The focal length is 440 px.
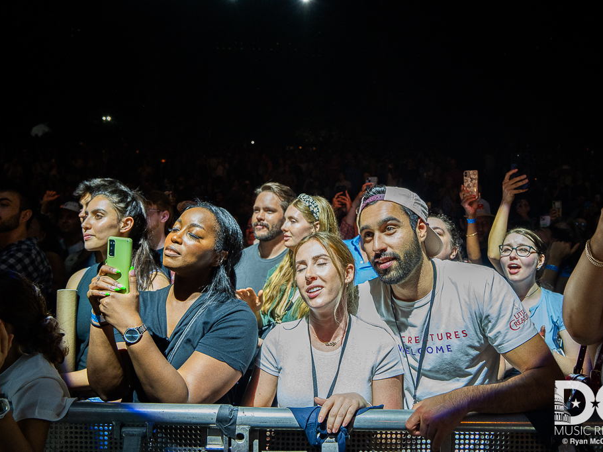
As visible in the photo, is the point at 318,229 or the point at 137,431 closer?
the point at 137,431

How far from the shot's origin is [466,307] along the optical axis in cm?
201

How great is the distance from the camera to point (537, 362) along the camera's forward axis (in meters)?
1.77

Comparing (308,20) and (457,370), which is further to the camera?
(308,20)

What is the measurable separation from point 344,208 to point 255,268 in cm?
273

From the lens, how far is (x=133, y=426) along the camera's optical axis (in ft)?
4.90

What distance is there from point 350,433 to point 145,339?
825 mm

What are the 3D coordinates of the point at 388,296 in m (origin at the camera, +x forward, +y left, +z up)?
(2.19, -0.43, -0.35)

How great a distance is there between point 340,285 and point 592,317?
3.16ft

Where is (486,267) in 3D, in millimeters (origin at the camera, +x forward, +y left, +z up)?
(2055, -867, -195)

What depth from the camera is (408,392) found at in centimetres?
201

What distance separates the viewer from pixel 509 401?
62.3 inches

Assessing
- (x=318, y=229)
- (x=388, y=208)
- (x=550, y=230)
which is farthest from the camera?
(x=550, y=230)

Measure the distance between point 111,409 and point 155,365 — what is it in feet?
0.68

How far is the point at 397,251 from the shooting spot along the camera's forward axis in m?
2.11

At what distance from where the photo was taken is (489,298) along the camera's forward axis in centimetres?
196

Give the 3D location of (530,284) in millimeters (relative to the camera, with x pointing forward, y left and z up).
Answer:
(3095, -1615, -416)

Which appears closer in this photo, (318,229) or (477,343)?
(477,343)

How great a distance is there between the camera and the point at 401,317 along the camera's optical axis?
213 cm

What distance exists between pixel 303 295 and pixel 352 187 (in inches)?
271

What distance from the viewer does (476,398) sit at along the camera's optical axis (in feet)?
5.17

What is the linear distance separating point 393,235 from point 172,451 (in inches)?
51.6

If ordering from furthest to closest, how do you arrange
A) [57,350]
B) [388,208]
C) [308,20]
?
[308,20]
[388,208]
[57,350]
